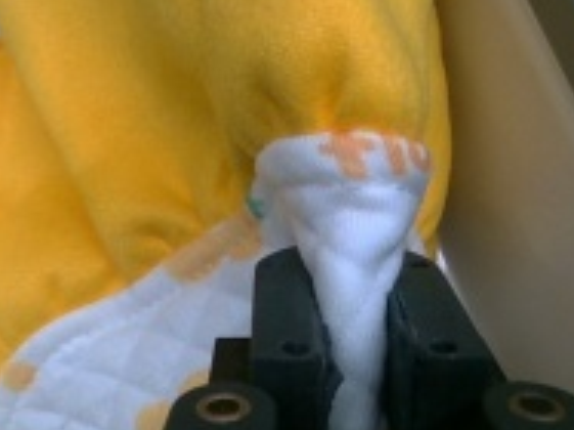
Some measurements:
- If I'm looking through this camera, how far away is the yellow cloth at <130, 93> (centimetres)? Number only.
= 13.4
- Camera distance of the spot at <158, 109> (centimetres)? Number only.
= 12.5
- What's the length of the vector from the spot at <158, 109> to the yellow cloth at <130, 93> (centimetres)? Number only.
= 1.2
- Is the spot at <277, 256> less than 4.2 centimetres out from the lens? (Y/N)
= N
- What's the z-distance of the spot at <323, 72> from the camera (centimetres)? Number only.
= 9.0
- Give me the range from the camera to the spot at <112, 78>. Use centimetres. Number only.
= 13.6
